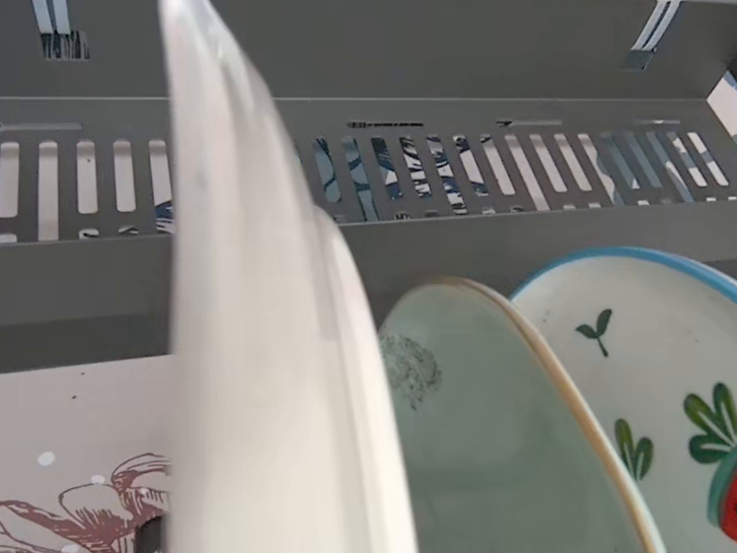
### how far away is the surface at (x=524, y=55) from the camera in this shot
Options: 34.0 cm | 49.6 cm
34.0 cm

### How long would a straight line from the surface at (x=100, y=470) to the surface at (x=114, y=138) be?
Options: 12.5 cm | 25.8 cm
25.8 cm

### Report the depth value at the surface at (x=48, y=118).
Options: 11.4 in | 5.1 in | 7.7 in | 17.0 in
11.4 in

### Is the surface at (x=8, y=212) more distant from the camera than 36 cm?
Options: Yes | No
No

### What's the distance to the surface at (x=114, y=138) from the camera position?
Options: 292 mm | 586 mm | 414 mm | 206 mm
292 mm

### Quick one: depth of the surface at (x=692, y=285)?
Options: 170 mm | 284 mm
170 mm

